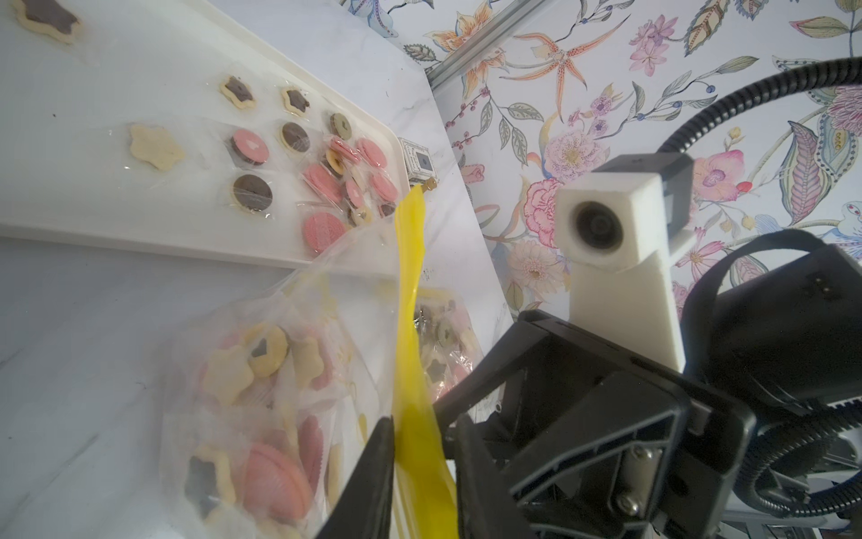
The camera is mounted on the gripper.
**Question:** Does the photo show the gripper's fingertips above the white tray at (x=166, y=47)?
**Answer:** No

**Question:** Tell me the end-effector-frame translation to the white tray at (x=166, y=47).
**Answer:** Left 21.2 centimetres, up 12.3 centimetres, forward 23.0 centimetres

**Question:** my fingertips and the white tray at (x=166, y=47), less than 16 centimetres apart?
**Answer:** No

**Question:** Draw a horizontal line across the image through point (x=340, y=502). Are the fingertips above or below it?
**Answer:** Above

